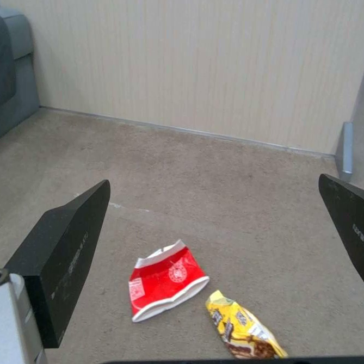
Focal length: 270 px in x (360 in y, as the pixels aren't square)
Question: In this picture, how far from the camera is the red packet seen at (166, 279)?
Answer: 57.2cm

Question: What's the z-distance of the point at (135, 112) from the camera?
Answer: 111.5cm

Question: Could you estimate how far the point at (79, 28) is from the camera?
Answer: 101.4cm

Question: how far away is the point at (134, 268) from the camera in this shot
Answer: 56.0cm

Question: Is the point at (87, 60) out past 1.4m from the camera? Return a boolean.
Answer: false

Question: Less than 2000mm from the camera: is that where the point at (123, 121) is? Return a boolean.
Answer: true

